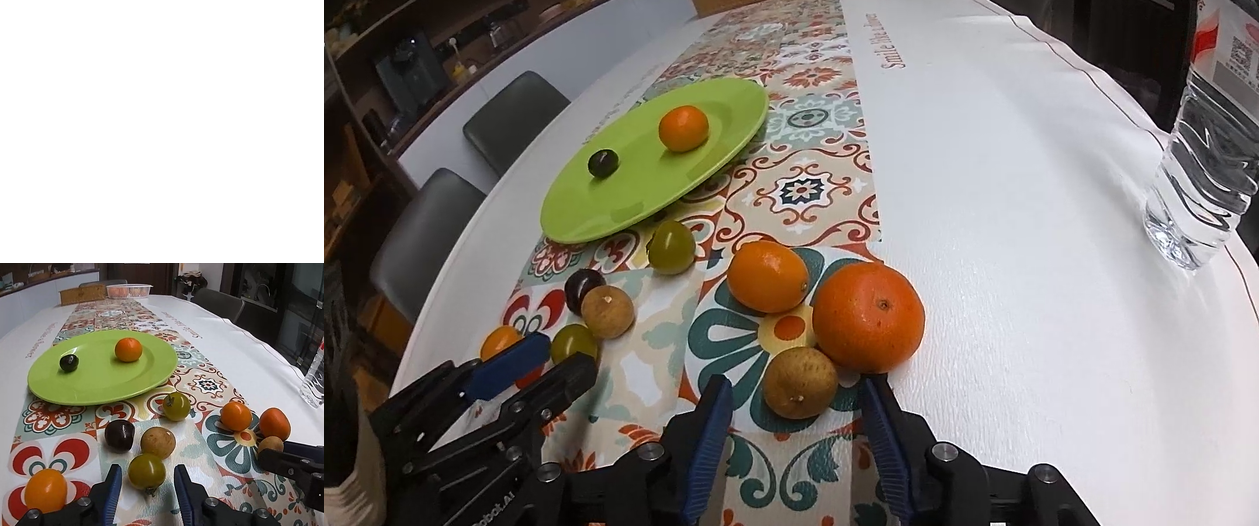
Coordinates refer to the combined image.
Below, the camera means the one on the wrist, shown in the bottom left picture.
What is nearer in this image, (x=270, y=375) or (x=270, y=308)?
(x=270, y=375)

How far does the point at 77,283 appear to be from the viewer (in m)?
1.404

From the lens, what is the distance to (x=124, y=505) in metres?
0.106

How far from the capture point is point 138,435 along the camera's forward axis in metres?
0.159

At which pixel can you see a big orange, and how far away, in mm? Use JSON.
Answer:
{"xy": [274, 422], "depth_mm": 153}

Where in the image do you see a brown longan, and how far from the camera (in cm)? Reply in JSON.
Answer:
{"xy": [270, 444], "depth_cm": 13.8}

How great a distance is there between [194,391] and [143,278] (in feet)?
7.802

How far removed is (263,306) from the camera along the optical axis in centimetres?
188.1

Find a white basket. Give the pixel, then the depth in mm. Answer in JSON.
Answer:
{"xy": [128, 290], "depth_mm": 808}

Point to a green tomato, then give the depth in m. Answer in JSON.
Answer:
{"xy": [147, 471], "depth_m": 0.108}

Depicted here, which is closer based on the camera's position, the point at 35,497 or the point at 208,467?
the point at 35,497

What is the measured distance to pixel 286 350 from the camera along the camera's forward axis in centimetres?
114.0

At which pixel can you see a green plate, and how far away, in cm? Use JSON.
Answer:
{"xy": [92, 390], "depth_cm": 19.2}

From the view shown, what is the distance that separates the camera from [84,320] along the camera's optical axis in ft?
1.569

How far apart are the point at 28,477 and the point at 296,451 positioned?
0.838 ft

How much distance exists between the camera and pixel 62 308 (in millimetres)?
703

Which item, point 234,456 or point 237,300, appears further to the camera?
point 237,300

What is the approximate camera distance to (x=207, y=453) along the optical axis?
0.493ft

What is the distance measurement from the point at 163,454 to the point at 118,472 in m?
0.039

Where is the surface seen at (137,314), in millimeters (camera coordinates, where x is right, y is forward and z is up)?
(-74, 535, 269)

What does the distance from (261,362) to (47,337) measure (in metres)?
0.515

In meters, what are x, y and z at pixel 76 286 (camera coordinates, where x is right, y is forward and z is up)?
(-0.834, 1.420, 1.172)

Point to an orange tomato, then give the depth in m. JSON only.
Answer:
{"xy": [46, 490], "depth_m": 0.084}
